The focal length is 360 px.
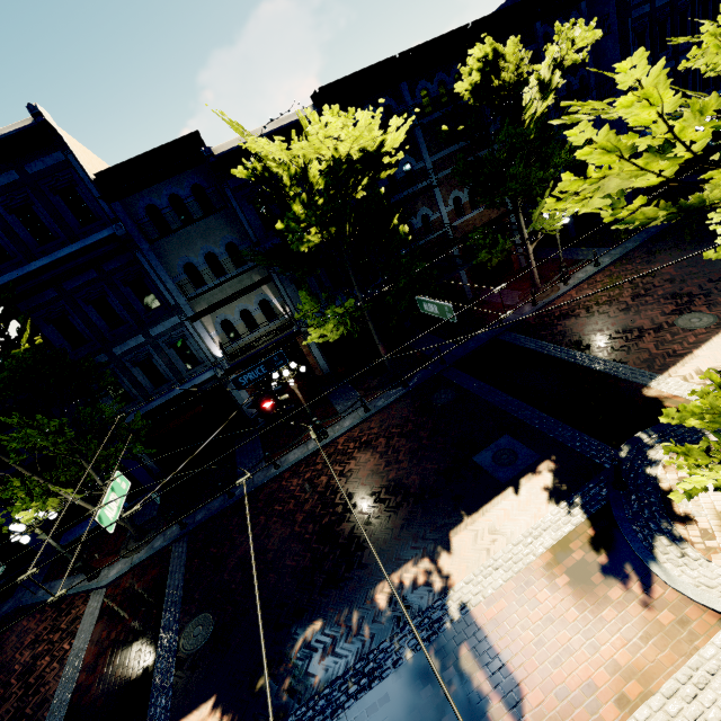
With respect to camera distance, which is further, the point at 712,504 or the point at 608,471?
the point at 608,471

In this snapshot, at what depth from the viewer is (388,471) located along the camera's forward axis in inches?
470

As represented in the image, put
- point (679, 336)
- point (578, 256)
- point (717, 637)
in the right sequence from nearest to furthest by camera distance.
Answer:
point (717, 637), point (679, 336), point (578, 256)

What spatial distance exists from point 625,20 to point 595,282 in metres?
14.0

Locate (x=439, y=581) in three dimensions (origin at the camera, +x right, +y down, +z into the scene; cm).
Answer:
(182, 508, 827)

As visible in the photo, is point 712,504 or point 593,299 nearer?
point 712,504

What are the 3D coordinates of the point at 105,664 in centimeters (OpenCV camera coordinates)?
(-720, 857, 1017)

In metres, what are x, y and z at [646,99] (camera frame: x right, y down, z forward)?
(1.38, -1.26, 1.74)

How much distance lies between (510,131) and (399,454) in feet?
39.1

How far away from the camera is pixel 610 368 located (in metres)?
11.7

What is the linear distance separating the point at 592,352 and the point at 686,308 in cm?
358

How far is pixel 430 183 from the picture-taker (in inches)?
710

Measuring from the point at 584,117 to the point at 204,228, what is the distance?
1506cm

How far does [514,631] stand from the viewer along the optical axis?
6.92m

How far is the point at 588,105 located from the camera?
11.9 feet

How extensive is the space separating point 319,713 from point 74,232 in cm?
1680

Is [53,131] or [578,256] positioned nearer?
[53,131]

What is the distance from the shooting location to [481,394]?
43.4ft

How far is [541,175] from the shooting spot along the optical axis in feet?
44.1

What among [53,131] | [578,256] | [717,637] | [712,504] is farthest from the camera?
[578,256]

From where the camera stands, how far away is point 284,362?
36.1 ft

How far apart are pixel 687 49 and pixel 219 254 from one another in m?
27.8

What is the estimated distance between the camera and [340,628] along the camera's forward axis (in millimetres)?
8328
